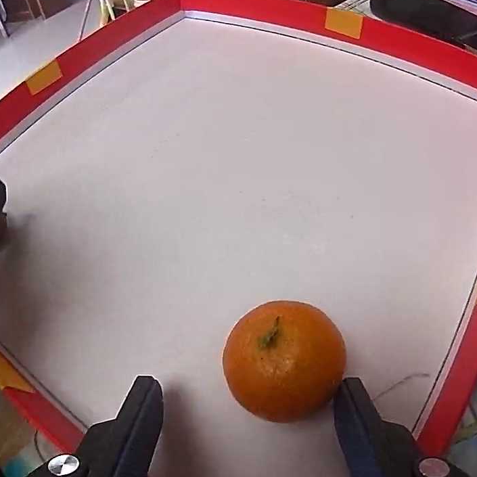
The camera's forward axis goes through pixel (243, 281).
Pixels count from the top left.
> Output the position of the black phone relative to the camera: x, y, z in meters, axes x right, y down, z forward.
(0.138, -0.218, 0.263)
